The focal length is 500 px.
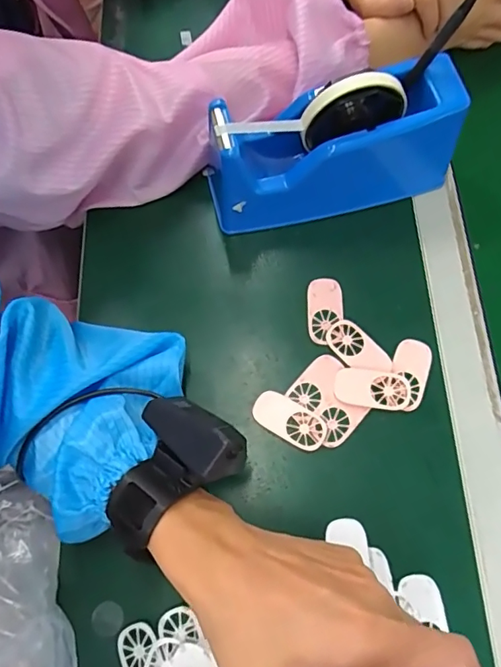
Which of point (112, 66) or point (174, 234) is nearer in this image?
point (112, 66)

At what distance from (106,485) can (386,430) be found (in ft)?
0.678

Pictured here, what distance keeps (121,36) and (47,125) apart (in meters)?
0.234

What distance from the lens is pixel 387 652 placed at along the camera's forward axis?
221 mm

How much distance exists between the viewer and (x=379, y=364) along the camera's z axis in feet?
1.291

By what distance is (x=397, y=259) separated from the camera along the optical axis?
1.421ft

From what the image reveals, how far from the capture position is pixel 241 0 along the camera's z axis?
1.448 ft

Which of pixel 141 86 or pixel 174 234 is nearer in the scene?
pixel 141 86

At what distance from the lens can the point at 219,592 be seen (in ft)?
0.835

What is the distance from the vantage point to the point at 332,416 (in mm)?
384

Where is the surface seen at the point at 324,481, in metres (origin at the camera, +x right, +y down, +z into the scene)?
(0.055, 0.110, 0.370)

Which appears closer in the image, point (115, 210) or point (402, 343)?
point (402, 343)

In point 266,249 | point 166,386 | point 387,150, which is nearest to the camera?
point 166,386

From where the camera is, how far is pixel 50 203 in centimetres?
40.4

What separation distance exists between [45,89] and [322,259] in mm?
250

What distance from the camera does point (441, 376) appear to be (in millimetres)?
392

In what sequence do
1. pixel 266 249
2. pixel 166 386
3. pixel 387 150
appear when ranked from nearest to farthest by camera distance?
pixel 166 386 < pixel 387 150 < pixel 266 249

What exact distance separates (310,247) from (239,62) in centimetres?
16.8

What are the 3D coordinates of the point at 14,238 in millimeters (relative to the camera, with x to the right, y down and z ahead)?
(-271, -109, 572)

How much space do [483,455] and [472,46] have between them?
0.407 metres

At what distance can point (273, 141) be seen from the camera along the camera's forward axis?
1.383ft

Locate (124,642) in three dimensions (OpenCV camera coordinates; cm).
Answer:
(-8.4, 20.7, 33.4)

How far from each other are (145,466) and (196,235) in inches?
8.72
